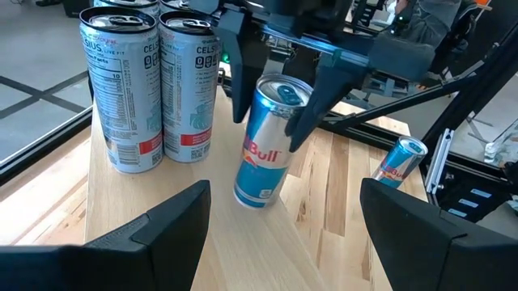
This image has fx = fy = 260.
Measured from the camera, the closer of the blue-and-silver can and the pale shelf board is the blue-and-silver can.
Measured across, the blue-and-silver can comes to 4 cm.
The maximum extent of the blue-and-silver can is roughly 14 cm.
